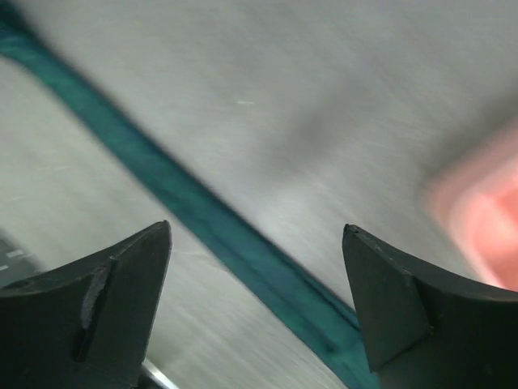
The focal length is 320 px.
The side-to-side move that centers the gripper on the teal fabric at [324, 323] is 72 millimetres right.
In the gripper's forward direction, the gap from the tips to the teal fabric measures 29 millimetres.
